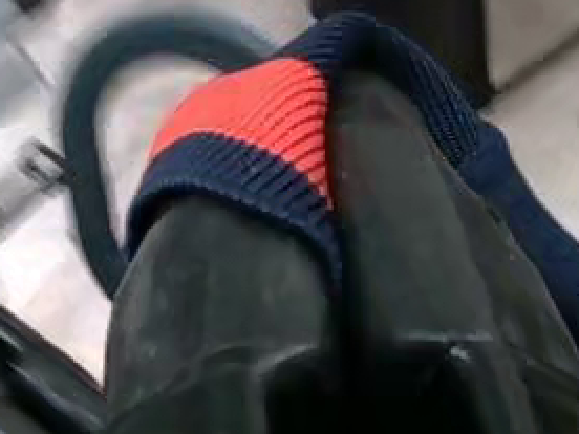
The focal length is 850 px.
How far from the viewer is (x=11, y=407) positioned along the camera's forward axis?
0.185 m

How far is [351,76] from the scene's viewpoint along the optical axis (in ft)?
0.281

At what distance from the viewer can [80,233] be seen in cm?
15.6

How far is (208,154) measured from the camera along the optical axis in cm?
6.9

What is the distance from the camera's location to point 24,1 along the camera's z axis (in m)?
0.158

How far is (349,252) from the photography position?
6.7 cm

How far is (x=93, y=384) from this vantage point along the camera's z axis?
7.94 inches

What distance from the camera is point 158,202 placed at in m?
0.070

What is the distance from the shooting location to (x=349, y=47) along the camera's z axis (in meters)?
0.089
